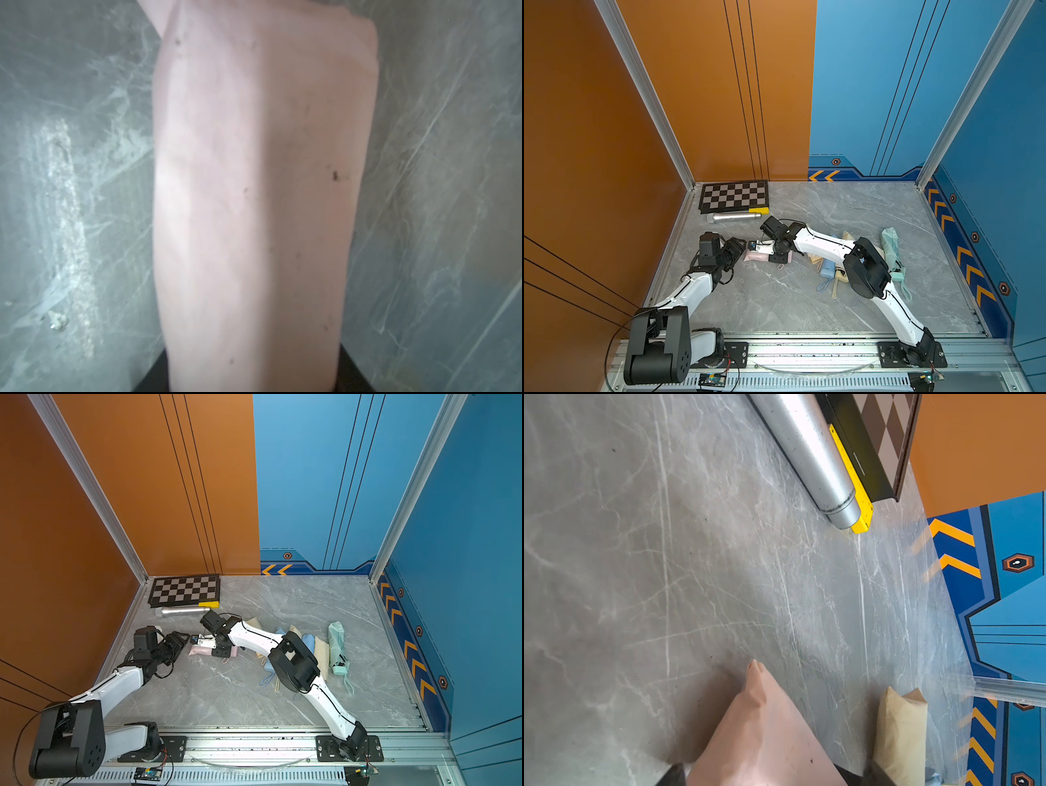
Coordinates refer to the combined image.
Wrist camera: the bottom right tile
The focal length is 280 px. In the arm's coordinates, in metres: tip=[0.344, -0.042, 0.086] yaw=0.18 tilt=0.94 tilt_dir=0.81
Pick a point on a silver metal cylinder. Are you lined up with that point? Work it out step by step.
Silver metal cylinder: at (801, 437)
Where the gripper would land if it went straight down: (670, 726)
Gap right in the image ≈ 0.075 m
Gap up in the image ≈ 0.163 m
Image right, in the arm's axes = (cos(yaw), sin(yaw)) = (cos(0.18), sin(0.18)) = (0.984, 0.179)
Image up, in the arm's axes = (-sin(yaw), cos(yaw)) = (-0.179, 0.984)
Move = gap right * image right + gap up * image up = 0.075 * (0.984, 0.179) + 0.163 * (-0.179, 0.984) = (0.045, 0.174) m
New position = tip + move = (0.344, -0.042) + (0.045, 0.174) = (0.389, 0.132) m
Distance to move = sqrt(0.045^2 + 0.174^2) = 0.180 m
Lined up (within 0.02 m)? 0.180 >= 0.02, so no
